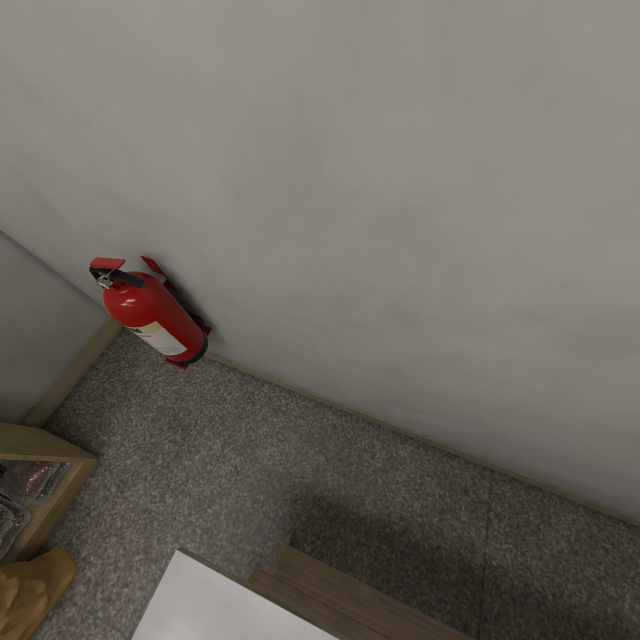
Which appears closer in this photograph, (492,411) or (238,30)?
(238,30)

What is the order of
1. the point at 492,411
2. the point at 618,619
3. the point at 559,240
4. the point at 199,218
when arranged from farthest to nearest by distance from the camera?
1. the point at 618,619
2. the point at 492,411
3. the point at 199,218
4. the point at 559,240

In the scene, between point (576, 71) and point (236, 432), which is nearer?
point (576, 71)

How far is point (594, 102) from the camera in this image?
20.7 centimetres

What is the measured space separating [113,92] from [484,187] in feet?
1.531

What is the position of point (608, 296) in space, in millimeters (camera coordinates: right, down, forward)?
(353, -29, 337)

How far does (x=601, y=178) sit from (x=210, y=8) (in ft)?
1.241

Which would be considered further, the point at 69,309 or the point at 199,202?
the point at 69,309

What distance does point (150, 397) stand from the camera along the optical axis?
143.9cm

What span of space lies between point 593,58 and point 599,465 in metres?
1.047

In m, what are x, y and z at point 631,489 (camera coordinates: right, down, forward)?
(0.970, 0.528, 0.858)

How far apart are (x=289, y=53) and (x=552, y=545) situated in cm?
177.0

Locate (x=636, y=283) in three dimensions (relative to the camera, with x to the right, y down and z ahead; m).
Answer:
(0.357, -0.041, 0.310)

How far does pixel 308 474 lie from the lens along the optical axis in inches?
49.80

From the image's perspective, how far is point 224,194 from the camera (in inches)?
17.06

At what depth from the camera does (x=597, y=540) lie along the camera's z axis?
114.3 centimetres

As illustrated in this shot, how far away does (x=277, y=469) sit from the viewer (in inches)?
50.22

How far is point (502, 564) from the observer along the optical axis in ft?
3.635

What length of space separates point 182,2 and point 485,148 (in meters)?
0.306

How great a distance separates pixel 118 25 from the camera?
28.5 centimetres

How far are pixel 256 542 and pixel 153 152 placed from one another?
54.65 inches

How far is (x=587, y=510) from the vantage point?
1.192 meters

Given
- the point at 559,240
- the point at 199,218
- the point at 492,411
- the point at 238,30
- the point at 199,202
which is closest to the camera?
the point at 238,30
